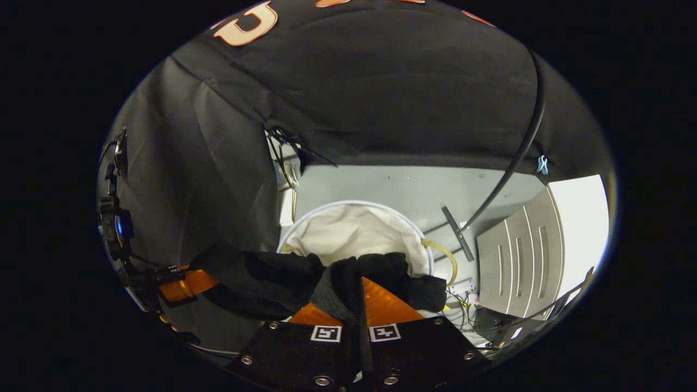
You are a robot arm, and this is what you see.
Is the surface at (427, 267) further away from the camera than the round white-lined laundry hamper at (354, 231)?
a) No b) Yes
a
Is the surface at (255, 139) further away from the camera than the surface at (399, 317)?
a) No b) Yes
b
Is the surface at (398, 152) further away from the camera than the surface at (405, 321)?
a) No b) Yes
b
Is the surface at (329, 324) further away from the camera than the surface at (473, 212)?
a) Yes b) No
b
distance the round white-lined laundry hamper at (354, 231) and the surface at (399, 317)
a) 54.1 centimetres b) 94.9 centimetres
a
